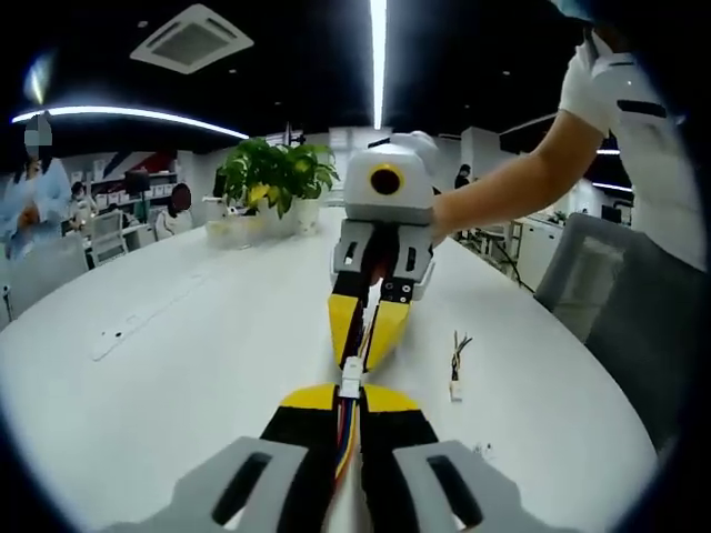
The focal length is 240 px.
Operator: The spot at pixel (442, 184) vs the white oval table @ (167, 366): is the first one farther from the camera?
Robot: yes
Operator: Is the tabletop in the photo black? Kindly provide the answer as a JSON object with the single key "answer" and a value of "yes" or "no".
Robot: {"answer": "no"}
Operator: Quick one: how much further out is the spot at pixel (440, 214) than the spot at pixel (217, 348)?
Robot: By about 65 millimeters.
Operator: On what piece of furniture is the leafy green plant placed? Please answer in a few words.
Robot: On the white table
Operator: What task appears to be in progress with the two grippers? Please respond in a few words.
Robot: Joining or separating wire connectors
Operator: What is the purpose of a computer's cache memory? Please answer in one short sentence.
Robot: Cache memory stores frequently used data so that the processor can access it quickly.
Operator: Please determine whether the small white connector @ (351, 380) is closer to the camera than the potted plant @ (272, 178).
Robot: yes
